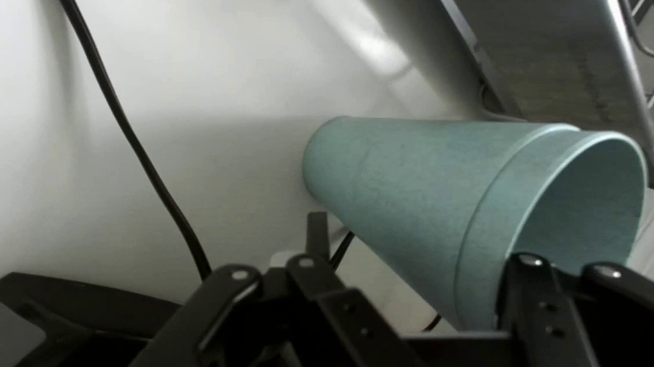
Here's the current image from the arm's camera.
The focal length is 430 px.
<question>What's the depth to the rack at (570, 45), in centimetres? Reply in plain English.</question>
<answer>Somewhere near 18.3 cm.</answer>
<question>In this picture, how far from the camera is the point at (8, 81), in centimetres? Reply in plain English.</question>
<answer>Approximately 16.7 cm.</answer>
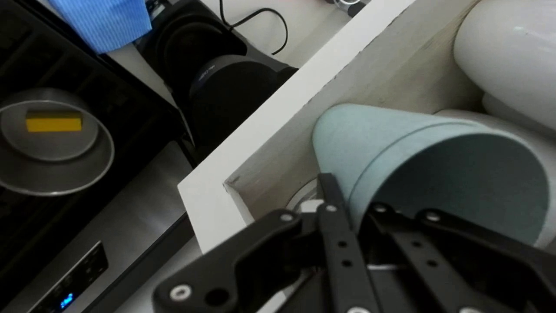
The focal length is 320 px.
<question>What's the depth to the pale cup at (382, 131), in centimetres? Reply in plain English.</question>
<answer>Somewhere near 15.0 cm.</answer>
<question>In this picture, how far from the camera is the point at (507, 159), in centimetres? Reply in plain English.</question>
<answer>Approximately 14.2 cm.</answer>
